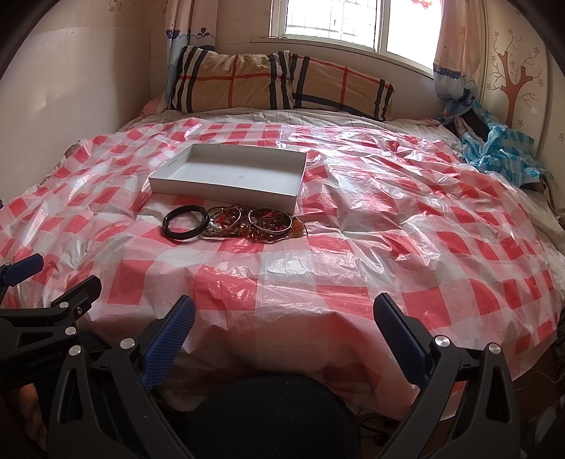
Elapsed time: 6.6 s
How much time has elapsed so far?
6.6 seconds
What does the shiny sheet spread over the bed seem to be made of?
Thin plastic
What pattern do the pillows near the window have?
Plaid stripes
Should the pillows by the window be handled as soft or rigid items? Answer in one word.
Soft
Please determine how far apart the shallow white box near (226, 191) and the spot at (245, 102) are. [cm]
Approx. 79.9 centimetres.
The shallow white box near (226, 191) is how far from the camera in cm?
Approx. 34.0 centimetres.
